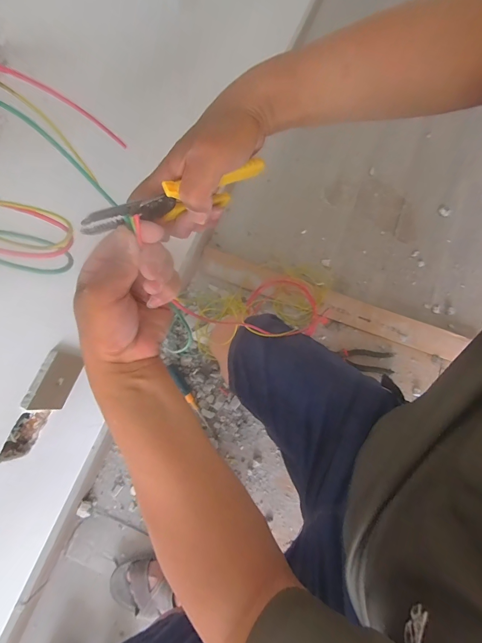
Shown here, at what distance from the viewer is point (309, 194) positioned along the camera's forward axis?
0.942 metres

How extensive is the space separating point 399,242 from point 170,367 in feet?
2.415

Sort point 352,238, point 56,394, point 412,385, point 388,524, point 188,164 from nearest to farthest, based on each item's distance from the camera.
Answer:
1. point 188,164
2. point 388,524
3. point 56,394
4. point 412,385
5. point 352,238

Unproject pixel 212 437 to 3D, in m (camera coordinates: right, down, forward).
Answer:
(-0.071, 0.286, 0.773)

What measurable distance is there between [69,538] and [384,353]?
34.37 inches

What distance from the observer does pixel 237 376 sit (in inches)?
21.76

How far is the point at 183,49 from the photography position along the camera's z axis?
0.534 meters

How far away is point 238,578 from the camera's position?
220 mm

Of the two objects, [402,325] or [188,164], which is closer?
[188,164]

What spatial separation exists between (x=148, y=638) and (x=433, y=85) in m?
0.612

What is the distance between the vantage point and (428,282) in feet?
2.876

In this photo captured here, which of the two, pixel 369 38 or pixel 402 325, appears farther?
pixel 402 325

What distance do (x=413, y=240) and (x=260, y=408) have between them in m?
0.712

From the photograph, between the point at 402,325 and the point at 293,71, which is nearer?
the point at 293,71

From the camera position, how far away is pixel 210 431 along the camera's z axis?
0.778 metres

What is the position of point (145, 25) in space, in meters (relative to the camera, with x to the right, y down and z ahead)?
(-0.155, -0.478, 0.508)

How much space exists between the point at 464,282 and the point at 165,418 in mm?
942

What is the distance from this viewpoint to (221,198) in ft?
1.065

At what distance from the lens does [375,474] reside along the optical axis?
33.9 cm

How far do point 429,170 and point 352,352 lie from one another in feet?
1.882

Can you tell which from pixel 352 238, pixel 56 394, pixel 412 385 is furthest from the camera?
pixel 352 238

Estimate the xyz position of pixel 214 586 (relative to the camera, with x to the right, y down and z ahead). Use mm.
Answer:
(-18, 184, 220)

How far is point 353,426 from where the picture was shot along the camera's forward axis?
1.608ft
